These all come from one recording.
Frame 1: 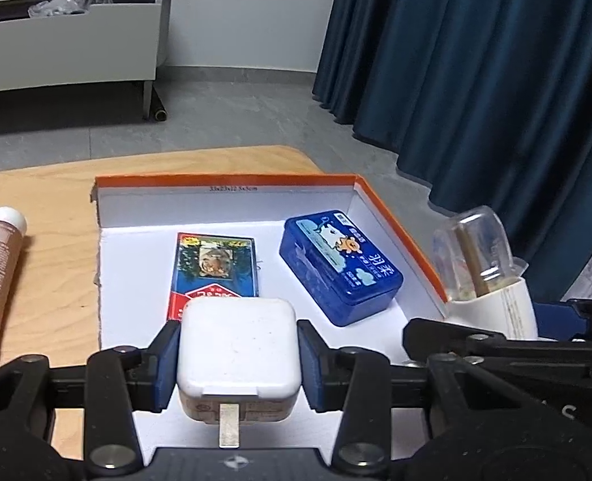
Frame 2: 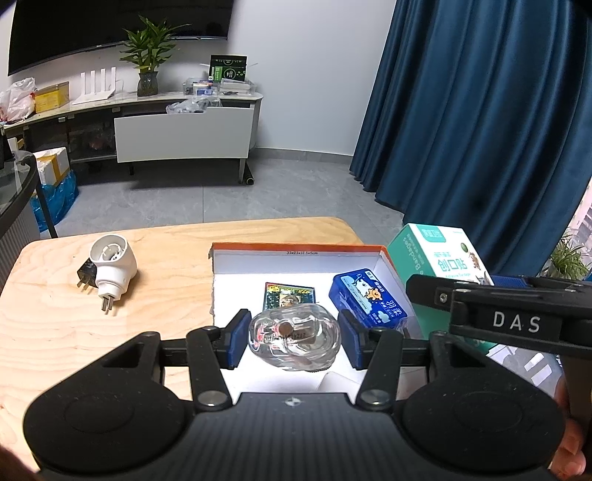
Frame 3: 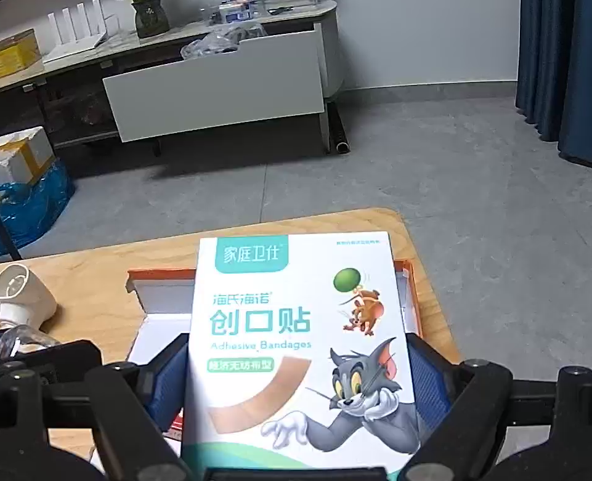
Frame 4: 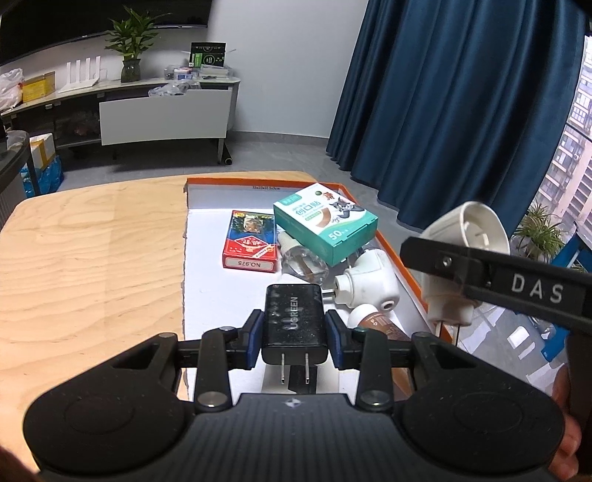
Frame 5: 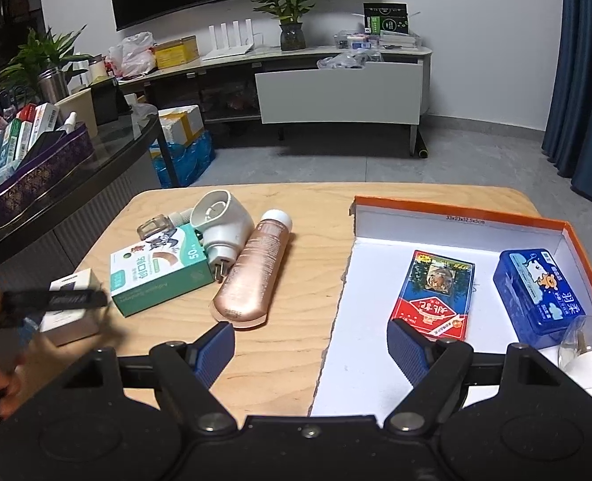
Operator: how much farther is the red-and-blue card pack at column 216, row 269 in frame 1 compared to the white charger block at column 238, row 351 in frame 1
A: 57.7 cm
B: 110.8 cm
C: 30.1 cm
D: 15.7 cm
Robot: D
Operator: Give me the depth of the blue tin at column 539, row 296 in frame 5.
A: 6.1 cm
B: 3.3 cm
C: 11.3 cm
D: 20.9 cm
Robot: D
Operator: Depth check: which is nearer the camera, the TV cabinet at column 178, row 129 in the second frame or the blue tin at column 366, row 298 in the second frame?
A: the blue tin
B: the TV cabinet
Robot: A
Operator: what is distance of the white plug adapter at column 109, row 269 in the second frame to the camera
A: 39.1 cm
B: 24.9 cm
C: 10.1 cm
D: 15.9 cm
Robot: B
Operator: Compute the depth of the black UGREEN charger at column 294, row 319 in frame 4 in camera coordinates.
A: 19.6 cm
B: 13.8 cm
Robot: B
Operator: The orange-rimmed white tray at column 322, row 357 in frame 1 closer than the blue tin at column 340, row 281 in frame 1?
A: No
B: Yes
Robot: B
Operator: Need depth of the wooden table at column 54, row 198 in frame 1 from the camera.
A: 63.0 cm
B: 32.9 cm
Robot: B
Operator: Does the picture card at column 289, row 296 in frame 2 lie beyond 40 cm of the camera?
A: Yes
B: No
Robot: B
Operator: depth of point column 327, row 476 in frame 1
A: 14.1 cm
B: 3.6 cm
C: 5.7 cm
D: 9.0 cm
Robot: C
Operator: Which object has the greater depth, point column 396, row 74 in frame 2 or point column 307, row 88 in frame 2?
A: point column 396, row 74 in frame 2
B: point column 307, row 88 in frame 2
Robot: B
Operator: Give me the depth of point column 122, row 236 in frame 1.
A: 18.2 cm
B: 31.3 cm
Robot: B
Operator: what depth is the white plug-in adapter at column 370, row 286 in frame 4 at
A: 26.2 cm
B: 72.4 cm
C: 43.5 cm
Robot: A
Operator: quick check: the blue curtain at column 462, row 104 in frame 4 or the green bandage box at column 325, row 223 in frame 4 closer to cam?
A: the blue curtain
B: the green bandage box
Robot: B
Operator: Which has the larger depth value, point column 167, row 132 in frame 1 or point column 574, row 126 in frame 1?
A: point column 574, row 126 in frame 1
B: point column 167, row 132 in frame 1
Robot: B
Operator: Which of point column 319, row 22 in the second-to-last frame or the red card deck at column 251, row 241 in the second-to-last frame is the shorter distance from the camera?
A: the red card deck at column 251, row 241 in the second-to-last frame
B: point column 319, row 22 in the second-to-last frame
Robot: A
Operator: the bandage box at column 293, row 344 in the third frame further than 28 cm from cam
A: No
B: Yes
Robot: A
